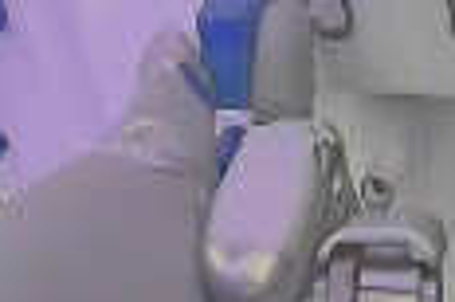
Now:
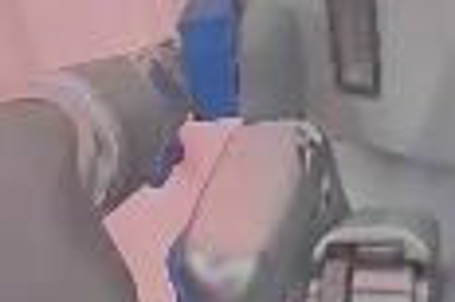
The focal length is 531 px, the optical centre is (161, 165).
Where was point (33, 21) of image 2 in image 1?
[85, 21]
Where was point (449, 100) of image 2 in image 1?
out of view
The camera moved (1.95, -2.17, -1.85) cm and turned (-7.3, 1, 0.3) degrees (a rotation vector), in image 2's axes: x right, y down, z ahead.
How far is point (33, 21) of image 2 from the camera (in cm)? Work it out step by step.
Match in image 1: (85, 21)
Lens distortion: too large to triangulate
Depth by eye ≈ 21.0 cm
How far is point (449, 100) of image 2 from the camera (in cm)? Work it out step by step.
Match in image 1: out of view, so can't triangulate
Depth by eye ≈ 10.3 cm
